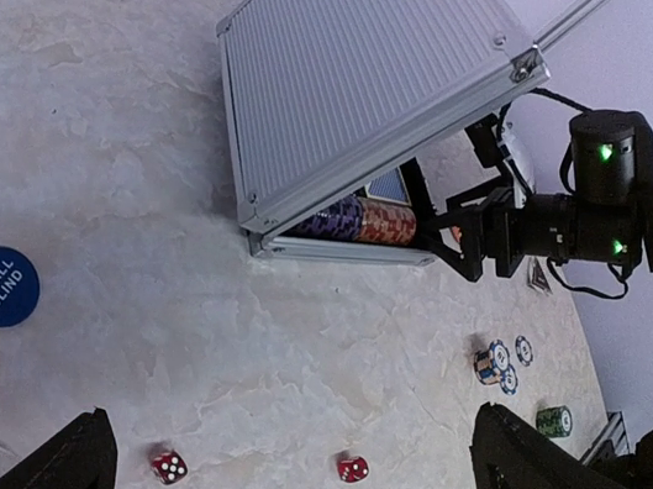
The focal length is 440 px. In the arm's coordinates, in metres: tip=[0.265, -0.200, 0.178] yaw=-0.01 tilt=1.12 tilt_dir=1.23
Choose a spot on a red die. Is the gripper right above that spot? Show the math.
Red die: at (170, 469)
Spot straight below the gripper: (127, 449)
Error right in the picture ≈ 0.024 m
Error up in the picture ≈ -0.010 m
Picture right, in the arm's axes = (cos(yaw), sin(yaw)) = (cos(-0.01), sin(-0.01)) = (1.000, -0.010)
Picture up, in the arm's axes = (-sin(yaw), cos(yaw)) = (0.010, 1.000)
Move = error right × picture right + error up × picture up = 0.024 × (1.000, -0.010) + (-0.010) × (0.010, 1.000) = (0.024, -0.010) m
Target = tip + move = (0.265, -0.200) + (0.024, -0.010) = (0.289, -0.210) m
Length of the move = √(0.024² + (-0.010)²) = 0.026 m
Lined up (within 0.02 m)? 0.026 ≥ 0.02, so no
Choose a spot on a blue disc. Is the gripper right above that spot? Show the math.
Blue disc: at (1, 284)
Spot straight below the gripper: (127, 449)
Error right in the picture ≈ -0.090 m
Error up in the picture ≈ 0.081 m
Picture right, in the arm's axes = (cos(yaw), sin(yaw)) = (cos(-0.01), sin(-0.01)) = (1.000, -0.010)
Picture up, in the arm's axes = (-sin(yaw), cos(yaw)) = (0.010, 1.000)
Move = error right × picture right + error up × picture up = -0.090 × (1.000, -0.010) + 0.081 × (0.010, 1.000) = (-0.089, 0.082) m
Target = tip + move = (0.265, -0.200) + (-0.089, 0.082) = (0.176, -0.118) m
Length of the move = √((-0.089)² + 0.082²) = 0.121 m
Lined up (within 0.02 m)? 0.121 ≥ 0.02, so no
